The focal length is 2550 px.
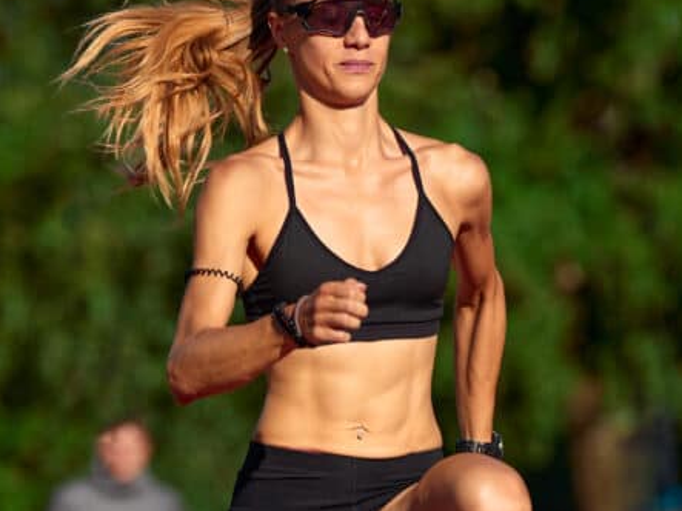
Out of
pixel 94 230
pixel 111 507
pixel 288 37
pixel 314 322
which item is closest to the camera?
pixel 314 322

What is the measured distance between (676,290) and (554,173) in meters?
2.05

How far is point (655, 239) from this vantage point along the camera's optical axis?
28025 millimetres

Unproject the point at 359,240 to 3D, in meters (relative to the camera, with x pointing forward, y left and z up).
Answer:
(6.51, -0.05, 0.04)

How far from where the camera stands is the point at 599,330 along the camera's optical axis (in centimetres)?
2856

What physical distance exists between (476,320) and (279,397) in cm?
80

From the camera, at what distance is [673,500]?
53.3m

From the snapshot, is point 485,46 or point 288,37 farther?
point 485,46

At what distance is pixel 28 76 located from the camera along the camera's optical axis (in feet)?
89.2

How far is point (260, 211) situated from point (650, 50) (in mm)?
21223

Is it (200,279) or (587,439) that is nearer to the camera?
(200,279)

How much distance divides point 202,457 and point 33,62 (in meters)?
5.10

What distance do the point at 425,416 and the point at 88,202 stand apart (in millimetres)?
20185

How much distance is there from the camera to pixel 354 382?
6.54 metres

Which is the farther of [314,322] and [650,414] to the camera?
[650,414]

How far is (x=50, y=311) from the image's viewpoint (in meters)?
27.2

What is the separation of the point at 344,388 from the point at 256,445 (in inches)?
11.1

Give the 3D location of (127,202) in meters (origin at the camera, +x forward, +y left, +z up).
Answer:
(26.40, 2.20, 0.54)

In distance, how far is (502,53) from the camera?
1134 inches

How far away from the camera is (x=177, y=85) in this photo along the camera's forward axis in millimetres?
7129

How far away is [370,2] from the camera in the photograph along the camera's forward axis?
660 cm

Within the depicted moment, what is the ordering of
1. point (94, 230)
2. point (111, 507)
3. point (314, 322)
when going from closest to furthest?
point (314, 322) → point (111, 507) → point (94, 230)

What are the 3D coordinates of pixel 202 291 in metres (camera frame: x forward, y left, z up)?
(6.33, 0.34, -0.09)
